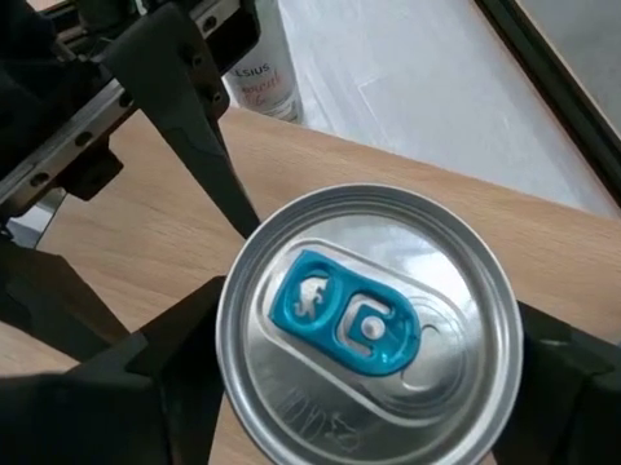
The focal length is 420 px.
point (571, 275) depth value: 19.5 centimetres
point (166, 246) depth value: 22.8 centimetres
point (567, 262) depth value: 19.7 centimetres
